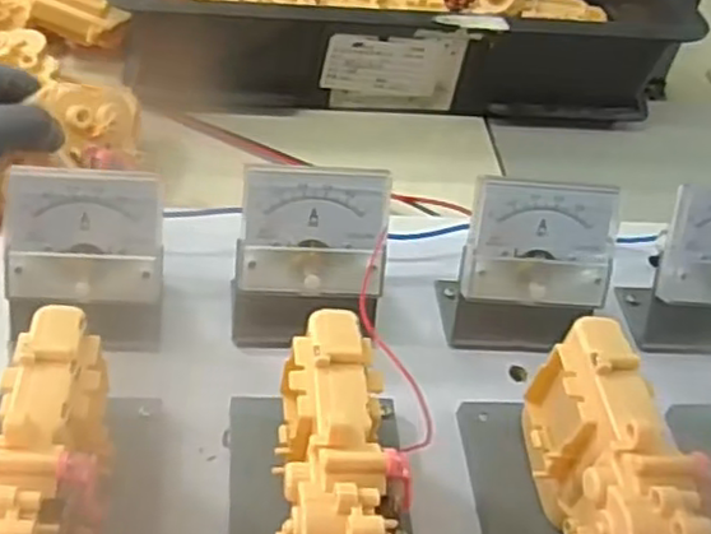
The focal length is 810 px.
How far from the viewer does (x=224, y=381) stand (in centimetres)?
36.1

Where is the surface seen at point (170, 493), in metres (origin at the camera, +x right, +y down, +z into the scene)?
(-0.073, 0.088, 0.322)

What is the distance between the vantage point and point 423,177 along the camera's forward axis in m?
0.556

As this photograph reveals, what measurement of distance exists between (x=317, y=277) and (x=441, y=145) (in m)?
0.259

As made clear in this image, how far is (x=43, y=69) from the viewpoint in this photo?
1.746 feet

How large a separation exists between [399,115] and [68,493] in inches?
16.67

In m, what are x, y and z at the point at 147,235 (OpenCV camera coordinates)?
(-0.088, -0.013, 0.333)

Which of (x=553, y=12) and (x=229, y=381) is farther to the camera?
(x=553, y=12)

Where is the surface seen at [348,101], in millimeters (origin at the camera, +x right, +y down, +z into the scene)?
(-6, -122, 590)

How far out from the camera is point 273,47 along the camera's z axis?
2.039ft

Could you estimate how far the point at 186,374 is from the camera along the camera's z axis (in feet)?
1.179

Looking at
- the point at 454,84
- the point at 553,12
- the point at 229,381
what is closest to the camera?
the point at 229,381

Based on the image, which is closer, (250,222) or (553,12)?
(250,222)

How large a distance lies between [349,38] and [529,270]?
24.6cm

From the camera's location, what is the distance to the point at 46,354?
26.4 centimetres

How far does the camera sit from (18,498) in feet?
0.762

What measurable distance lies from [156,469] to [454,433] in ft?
0.416

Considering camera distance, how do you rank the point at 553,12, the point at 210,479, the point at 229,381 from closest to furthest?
the point at 210,479 < the point at 229,381 < the point at 553,12

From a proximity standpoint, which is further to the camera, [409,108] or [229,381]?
[409,108]

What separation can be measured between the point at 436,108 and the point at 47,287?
1.155ft

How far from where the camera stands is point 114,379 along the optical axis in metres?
0.350

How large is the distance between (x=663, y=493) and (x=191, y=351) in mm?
198

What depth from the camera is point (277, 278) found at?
0.352 meters
